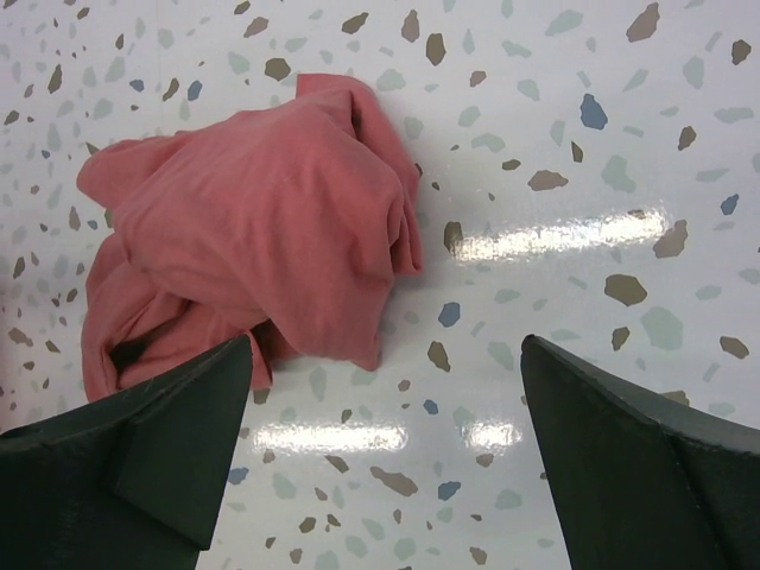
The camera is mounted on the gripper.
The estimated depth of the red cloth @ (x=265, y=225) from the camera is 21.7 centimeters.
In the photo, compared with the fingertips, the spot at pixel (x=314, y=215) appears higher.
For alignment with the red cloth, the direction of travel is left.
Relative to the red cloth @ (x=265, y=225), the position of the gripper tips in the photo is lower.
